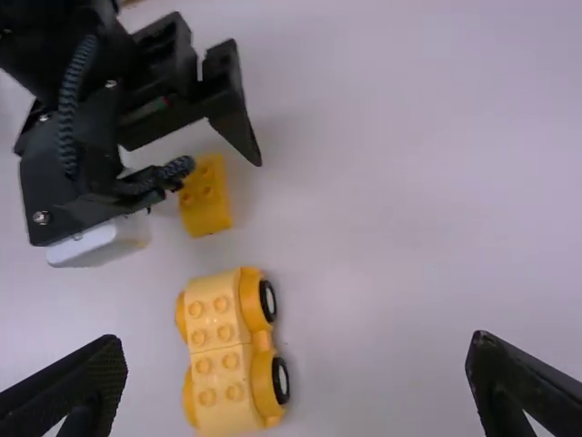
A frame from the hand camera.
Does the studs near <207, 398> or the spot at <42, 279> sit farther from the camera? If something is missing from the image, reply 'N/A'.
Answer:
the spot at <42, 279>
From where the camera stands, is the spot at <128, 237> or the spot at <80, 278> closer?
Answer:
the spot at <128, 237>
